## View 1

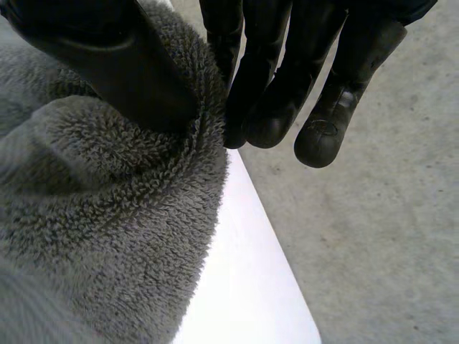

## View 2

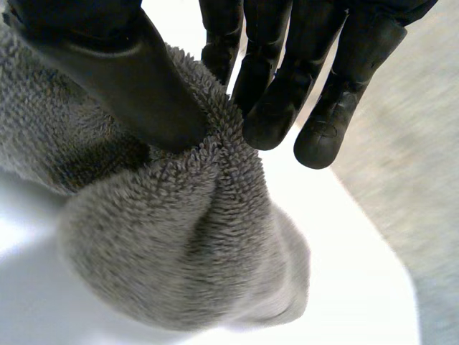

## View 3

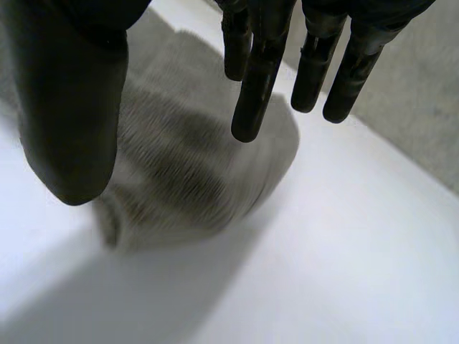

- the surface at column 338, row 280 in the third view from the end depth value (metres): 0.660
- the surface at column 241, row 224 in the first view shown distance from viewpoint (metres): 0.635
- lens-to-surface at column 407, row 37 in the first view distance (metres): 0.562
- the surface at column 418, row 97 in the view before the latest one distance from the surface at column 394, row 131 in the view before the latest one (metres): 0.073
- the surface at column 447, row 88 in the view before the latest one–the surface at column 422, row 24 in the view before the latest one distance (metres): 0.122
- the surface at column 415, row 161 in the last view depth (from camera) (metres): 0.634
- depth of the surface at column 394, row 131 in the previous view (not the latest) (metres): 0.561
